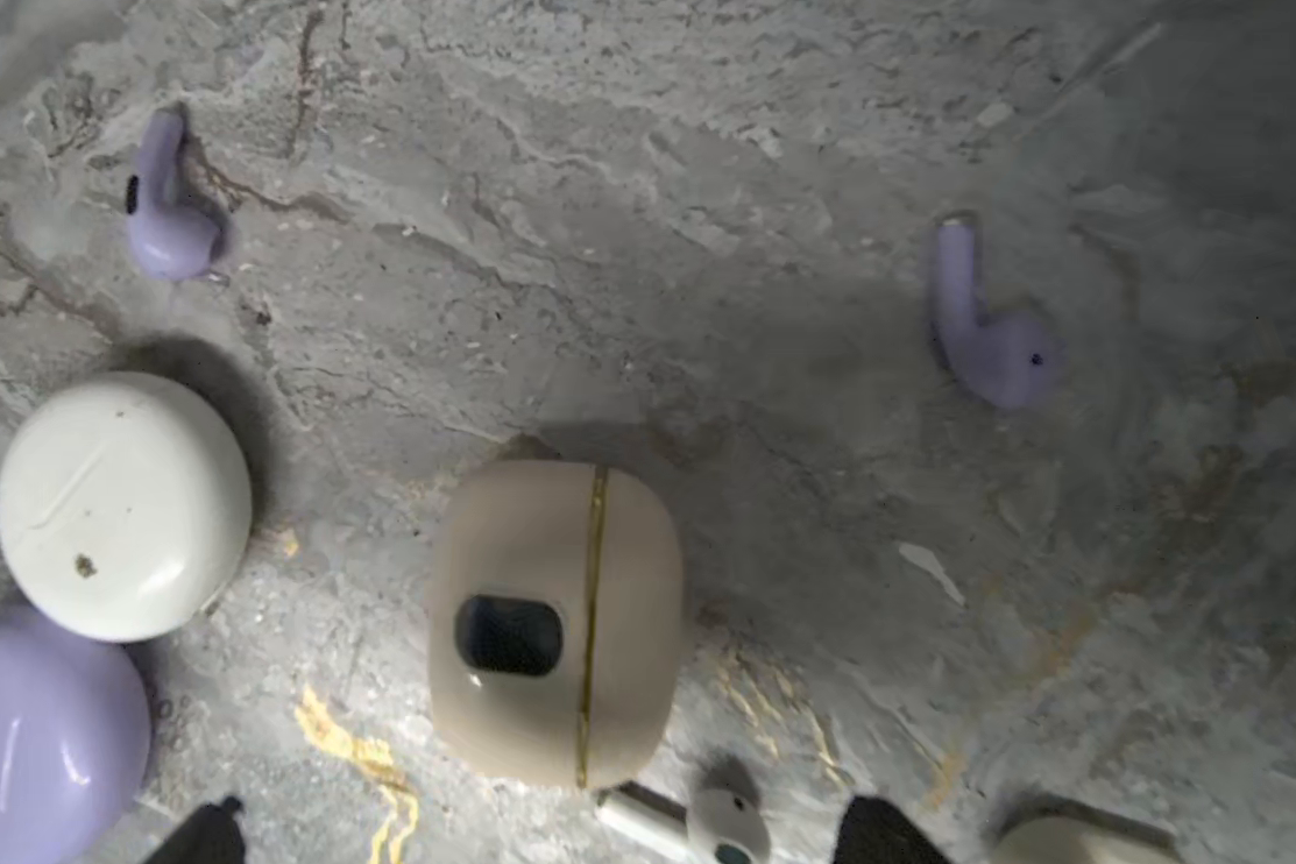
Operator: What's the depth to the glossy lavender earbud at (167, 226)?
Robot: 0.155 m
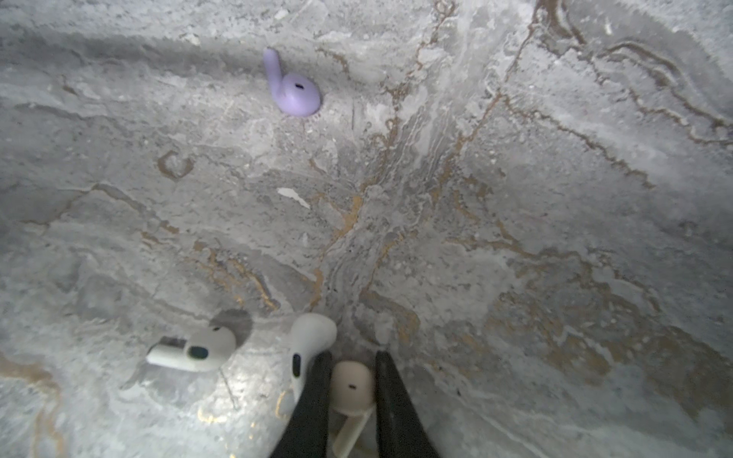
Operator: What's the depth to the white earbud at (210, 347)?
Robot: 0.085 m
